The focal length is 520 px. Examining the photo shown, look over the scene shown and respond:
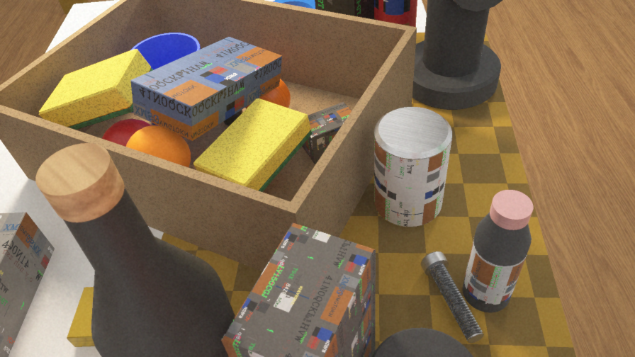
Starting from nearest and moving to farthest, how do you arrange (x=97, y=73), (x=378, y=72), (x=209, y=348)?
(x=209, y=348) < (x=378, y=72) < (x=97, y=73)

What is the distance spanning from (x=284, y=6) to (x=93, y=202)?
50.3cm

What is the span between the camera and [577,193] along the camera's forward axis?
56.92 inches

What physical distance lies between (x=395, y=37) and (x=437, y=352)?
1.247ft

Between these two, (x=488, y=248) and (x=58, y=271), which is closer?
(x=488, y=248)

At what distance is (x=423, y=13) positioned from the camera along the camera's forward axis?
84.6 cm

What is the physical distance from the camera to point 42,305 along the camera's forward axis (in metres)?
0.52

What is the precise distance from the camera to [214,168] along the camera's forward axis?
1.670 ft

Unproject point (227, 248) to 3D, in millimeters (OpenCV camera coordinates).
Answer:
(-92, 71, 527)

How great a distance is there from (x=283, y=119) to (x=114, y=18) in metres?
0.32

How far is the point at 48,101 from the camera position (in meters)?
0.59

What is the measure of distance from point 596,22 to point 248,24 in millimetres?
1816

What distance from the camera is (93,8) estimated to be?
0.95m

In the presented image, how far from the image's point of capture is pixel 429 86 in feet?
2.17

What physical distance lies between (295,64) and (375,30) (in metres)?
0.14

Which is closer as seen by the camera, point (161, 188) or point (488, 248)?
point (488, 248)

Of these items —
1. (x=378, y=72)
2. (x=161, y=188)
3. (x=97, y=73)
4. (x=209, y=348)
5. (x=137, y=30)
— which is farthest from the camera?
(x=137, y=30)

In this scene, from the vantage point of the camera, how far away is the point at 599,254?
1.31 metres

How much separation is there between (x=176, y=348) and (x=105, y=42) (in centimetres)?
54.1

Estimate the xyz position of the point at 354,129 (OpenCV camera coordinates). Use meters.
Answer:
(0.036, -0.047, 0.498)

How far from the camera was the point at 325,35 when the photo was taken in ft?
2.14

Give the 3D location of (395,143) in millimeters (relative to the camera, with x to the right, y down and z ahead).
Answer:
(73, -33, 482)

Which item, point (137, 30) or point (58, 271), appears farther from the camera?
point (137, 30)
